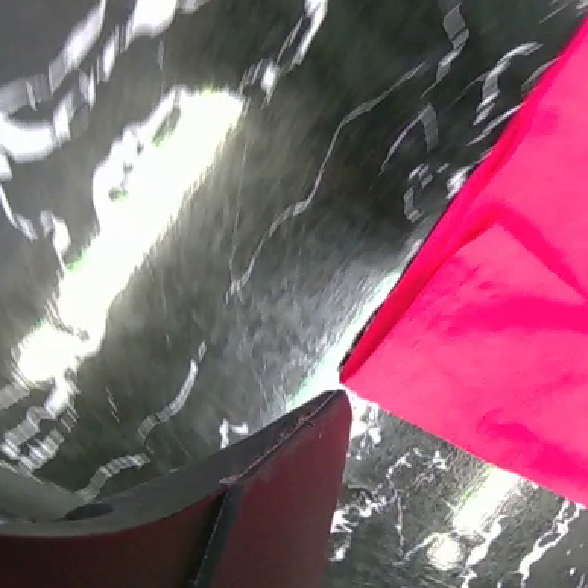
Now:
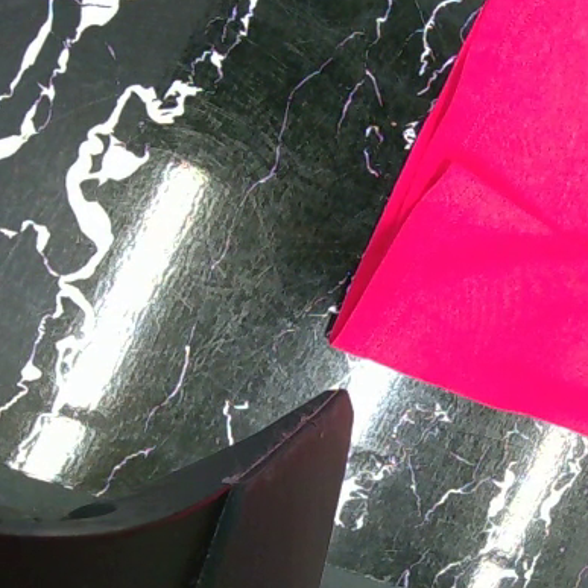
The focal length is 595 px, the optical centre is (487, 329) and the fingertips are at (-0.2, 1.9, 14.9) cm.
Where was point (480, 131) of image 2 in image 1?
[531, 189]
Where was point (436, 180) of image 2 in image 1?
[478, 234]
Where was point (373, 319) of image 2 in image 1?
[387, 365]
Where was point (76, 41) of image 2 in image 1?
[124, 50]
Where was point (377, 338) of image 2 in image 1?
[389, 384]
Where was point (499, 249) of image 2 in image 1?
[527, 312]
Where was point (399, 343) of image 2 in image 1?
[410, 393]
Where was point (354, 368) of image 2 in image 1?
[360, 406]
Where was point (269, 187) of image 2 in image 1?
[303, 216]
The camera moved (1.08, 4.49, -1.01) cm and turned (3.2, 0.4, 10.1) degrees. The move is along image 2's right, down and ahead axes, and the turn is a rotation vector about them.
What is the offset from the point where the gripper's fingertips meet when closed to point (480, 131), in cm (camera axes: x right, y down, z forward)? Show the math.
Same point in image 1: (531, 189)
Lens distortion: small
Without the rotation = (531, 189) rotated by (-3.2, -0.4, -10.1) degrees = (504, 218)
Shift in y = 218 - 131 = 87 px
Pixels from centre = 218 - 329 = -111 px
Depth = (focal length · move down - pixels from centre · move ahead) / shift = (595 · 4.49 - (-111) · (-1.01)) / 87 = (2671.55 - 112.11) / 87 = 2559.44 / 87 = 29.4 cm
Right of the camera = (x - centre x) · depth / focal length = (480 - 487) · 29.4 / 595 = -0.3 cm
Down from the camera = (y - centre y) · depth / focal length = (131 - 329) · 29.4 / 595 = -9.8 cm
Offset = (right, down, depth) - fingertips = (-0.3, -9.8, 29.4) - (-0.2, 1.9, 14.9) = (-0.1, -11.7, 14.5) cm
Between the fingers? no
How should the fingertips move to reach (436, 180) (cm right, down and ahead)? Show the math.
Same point in image 1: (478, 234)
Lens distortion: small
Without the rotation = (478, 234) rotated by (-3.2, -0.4, -10.1) degrees = (460, 271)
Shift in y = 271 - 180 = 91 px
Pixels from centre = 271 - 329 = -58 px
Depth = (focal length · move down - pixels from centre · move ahead) / shift = (595 · 4.49 - (-58) · (-1.01)) / 91 = (2671.55 - 58.58) / 91 = 2612.97 / 91 = 28.7 cm
Right of the camera = (x - centre x) · depth / focal length = (436 - 487) · 28.7 / 595 = -2.5 cm
Down from the camera = (y - centre y) · depth / focal length = (180 - 329) · 28.7 / 595 = -7.2 cm
Offset = (right, down, depth) - fingertips = (-2.5, -7.2, 28.7) - (-0.2, 1.9, 14.9) = (-2.3, -9.1, 13.8) cm
Between the fingers? no
